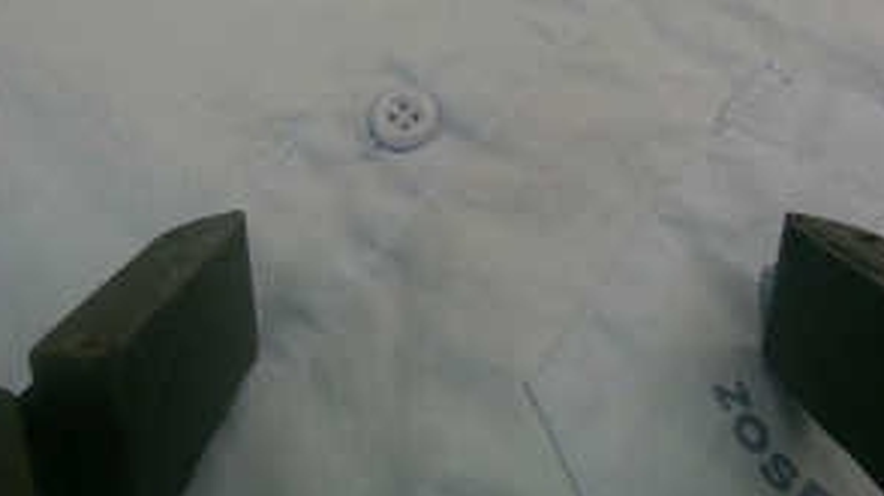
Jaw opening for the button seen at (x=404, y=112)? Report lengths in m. The breadth of the button seen at (x=404, y=112) is about 0.014 metres.
